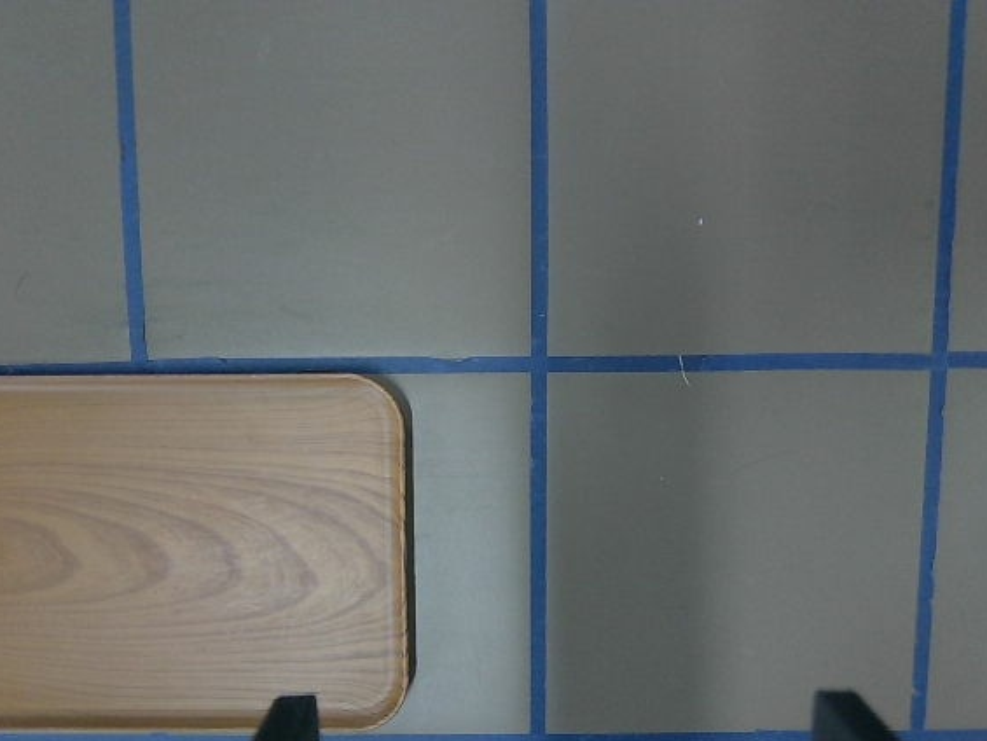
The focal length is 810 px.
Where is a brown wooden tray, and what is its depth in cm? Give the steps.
Pixel: (161, 544)
Edge pixels: (172, 378), (172, 729)
Size in the image = 729 - 378 = 351 px
True size ≈ 22.3 cm
Depth = focal length * true size / size in the image = 810 * 22.3 / 351 = 51.5 cm
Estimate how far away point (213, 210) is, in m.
0.482
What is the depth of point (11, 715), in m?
0.514
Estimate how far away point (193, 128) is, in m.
0.477
